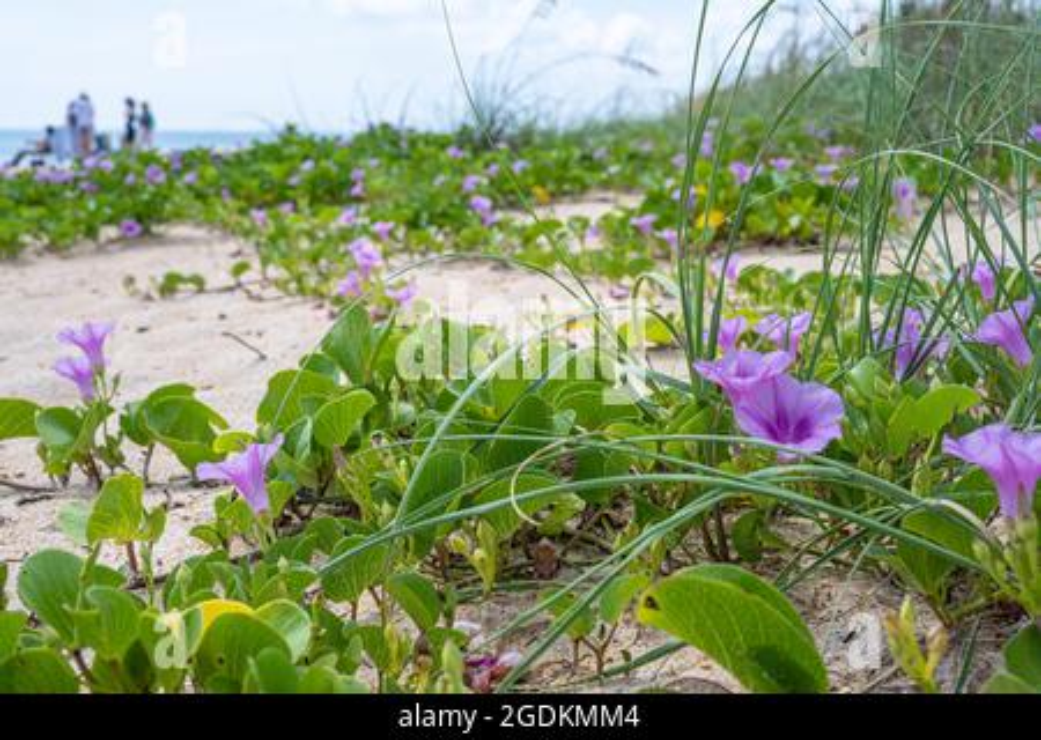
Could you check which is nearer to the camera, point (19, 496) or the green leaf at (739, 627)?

That's the green leaf at (739, 627).

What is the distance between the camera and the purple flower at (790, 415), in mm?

I'd say 851 millimetres.

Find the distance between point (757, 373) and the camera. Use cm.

Estimated at 84.9 centimetres.

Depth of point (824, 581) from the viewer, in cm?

87.2 centimetres or so.

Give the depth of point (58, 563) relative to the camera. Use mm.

About 842 millimetres.

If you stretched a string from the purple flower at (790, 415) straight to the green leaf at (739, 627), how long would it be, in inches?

Close to 4.1 inches.

